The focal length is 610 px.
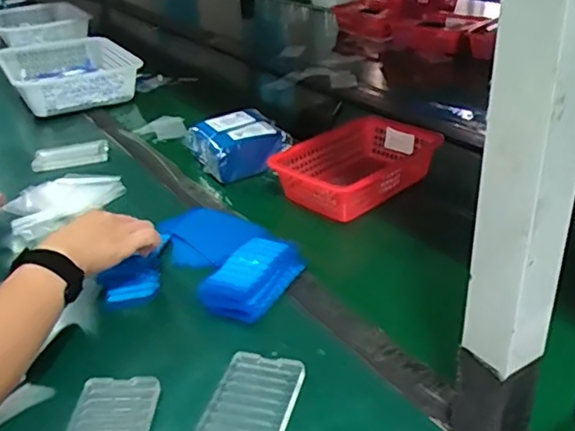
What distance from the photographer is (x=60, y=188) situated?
2.998ft

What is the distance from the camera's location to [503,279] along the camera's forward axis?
1.290 feet

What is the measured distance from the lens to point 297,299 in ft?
2.172

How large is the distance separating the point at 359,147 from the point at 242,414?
20.91 inches

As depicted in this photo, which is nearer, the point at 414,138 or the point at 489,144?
the point at 489,144

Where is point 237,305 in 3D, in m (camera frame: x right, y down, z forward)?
(-0.052, 0.093, 0.635)

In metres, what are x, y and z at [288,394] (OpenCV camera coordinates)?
(0.001, 0.154, 0.531)

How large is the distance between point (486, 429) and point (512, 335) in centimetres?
8.9

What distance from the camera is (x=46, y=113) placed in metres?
1.176

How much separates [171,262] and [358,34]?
1109 millimetres

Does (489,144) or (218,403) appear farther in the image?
(218,403)

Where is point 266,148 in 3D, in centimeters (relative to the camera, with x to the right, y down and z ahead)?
(-3.4, -10.6, 96.1)

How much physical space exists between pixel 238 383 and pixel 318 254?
369mm

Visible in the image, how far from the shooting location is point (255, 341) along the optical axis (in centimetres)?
60.2

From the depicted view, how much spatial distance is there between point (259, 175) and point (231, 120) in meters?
0.125

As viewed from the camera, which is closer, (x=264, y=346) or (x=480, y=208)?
(x=480, y=208)

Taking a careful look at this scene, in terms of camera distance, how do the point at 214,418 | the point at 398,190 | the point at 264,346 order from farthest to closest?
1. the point at 398,190
2. the point at 264,346
3. the point at 214,418

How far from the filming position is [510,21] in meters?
0.331

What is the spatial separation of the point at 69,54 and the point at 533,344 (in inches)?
53.80

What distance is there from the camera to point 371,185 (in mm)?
797

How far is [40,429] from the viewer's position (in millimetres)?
520

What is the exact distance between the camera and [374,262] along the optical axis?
2.835ft

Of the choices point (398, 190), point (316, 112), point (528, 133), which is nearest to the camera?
point (528, 133)
